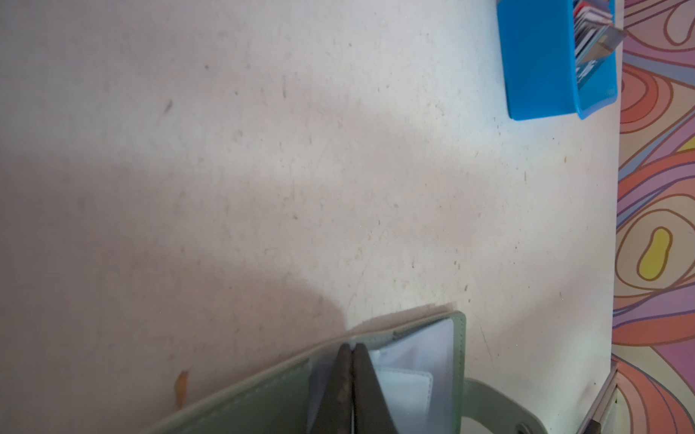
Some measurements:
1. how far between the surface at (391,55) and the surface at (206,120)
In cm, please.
8.3
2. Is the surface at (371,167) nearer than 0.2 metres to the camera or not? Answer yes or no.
Yes.
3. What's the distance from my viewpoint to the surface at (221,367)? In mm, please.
77
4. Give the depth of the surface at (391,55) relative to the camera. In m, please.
0.112
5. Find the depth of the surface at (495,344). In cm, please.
18.1
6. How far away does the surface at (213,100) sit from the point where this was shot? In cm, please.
7.3
